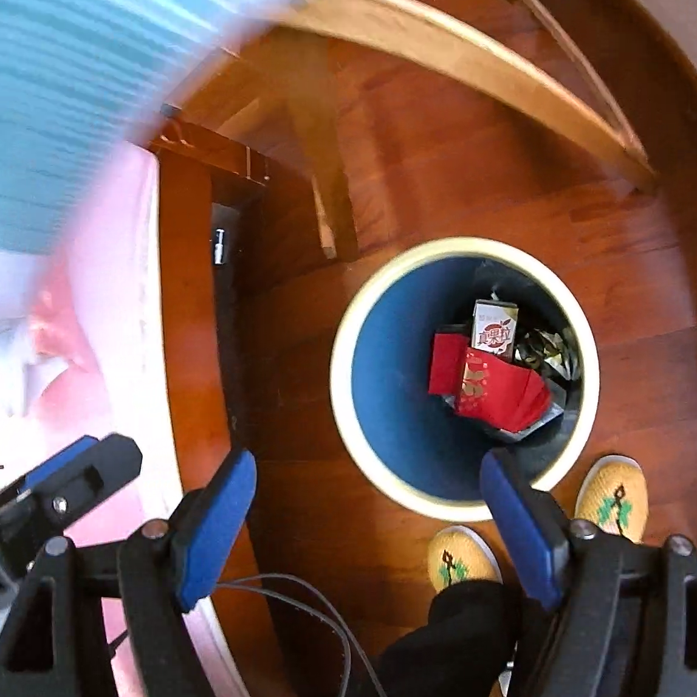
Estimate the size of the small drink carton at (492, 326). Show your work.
Physical size ≈ 6.1 cm
Opposite edges: (489, 352), (497, 301)
Size in the image = √((497 - 489)² + (352 - 301)²) = 52 px
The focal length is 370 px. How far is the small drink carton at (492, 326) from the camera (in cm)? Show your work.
Depth = focal length × physical size / size in the image = 370 × 6.1 / 52 = 43.4 cm
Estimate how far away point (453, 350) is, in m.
0.474
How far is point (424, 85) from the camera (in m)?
0.570
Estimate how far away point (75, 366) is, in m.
0.351
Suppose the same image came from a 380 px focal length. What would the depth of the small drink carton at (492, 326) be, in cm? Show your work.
Depth = focal length × physical size / size in the image = 380 × 6.1 / 52 = 44.6 cm
